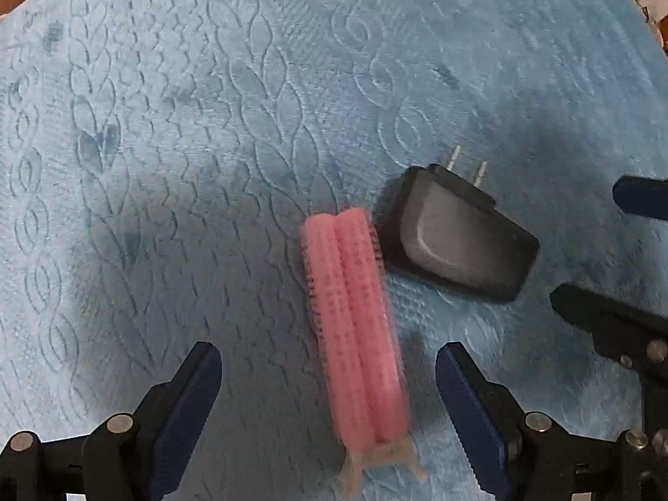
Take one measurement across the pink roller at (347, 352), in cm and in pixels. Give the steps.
Actual span ≈ 2.5 cm
Endpoints: (321, 358), (395, 342)
Apparent span = sqrt((395 - 321)^2 + (358 - 342)^2) = 76 px
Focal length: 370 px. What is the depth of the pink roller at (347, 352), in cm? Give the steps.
Distance from the camera = focal length * actual span / apparent span = 370 * 2.5 / 76 = 12.2 cm
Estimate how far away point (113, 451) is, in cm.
6.1
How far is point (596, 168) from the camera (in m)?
0.148
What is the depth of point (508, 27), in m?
0.152
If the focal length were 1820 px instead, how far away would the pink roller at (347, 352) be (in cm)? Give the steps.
Distance from the camera = focal length * actual span / apparent span = 1820 * 2.5 / 76 = 59.9 cm
